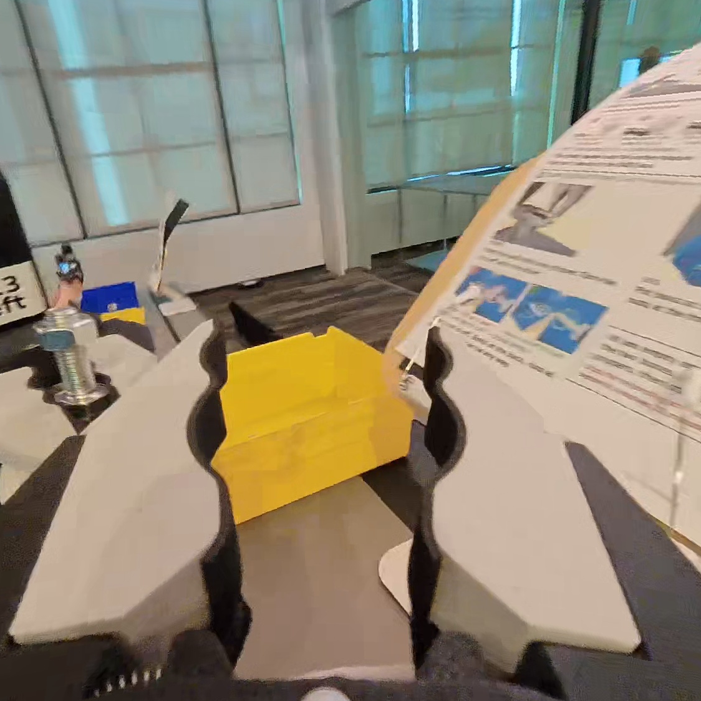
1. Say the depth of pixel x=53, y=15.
Somewhere near 4210 mm.
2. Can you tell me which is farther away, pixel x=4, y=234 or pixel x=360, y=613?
The farther one is pixel x=360, y=613.
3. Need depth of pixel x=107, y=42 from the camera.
That's 4444 mm.
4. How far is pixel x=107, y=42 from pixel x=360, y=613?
Looks like 5419 mm.
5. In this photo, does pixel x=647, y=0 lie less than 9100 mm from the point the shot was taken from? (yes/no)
Yes
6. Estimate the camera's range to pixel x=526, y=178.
It's about 424 mm away.
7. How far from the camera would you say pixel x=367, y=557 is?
It's 451 mm away.
